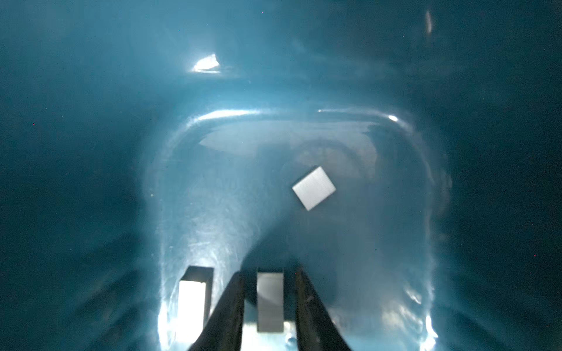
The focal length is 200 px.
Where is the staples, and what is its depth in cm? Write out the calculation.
Position in the image: (270, 300)
Opposite edges: (270, 272), (270, 332)
Span in the image = 332 − 272 = 60 px
True span ≈ 2.8 cm
Depth = focal length × true span / span in the image = 200 × 2.8 / 60 = 9.3 cm
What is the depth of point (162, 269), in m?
0.096
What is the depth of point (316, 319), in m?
0.065
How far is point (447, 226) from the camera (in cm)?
8.7
